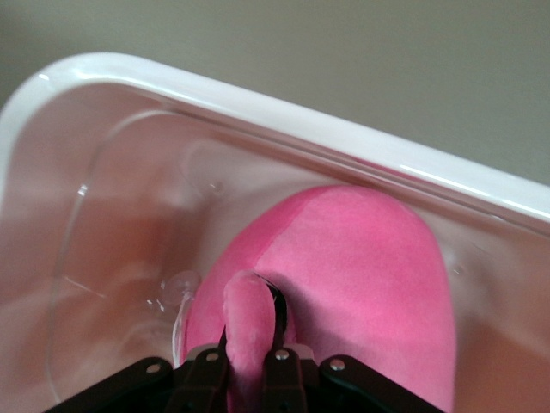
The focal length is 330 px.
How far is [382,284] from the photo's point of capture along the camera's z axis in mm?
177

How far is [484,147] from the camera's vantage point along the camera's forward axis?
0.808ft

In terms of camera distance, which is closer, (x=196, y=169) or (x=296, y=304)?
(x=296, y=304)

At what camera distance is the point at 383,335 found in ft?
0.550

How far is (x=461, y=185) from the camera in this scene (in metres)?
0.119

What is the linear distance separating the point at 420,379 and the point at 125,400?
139mm

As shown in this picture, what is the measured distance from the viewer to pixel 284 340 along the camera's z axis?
0.451 feet

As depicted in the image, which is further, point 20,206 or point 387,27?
point 387,27

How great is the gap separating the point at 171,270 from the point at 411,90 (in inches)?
9.48

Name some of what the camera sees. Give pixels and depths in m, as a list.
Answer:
- box (258, 112): 0.126 m
- toy (360, 276): 0.177 m

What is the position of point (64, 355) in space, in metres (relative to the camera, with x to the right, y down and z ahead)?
(-0.140, 0.097, 0.217)

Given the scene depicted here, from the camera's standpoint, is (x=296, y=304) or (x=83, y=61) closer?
(x=83, y=61)

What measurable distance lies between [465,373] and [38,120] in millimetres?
330

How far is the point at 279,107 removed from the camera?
0.124 metres

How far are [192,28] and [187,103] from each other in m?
0.171

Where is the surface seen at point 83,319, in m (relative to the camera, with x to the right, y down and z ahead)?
(-0.133, 0.077, 0.226)

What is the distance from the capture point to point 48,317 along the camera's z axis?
19.4cm

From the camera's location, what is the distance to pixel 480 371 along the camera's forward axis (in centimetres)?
26.3
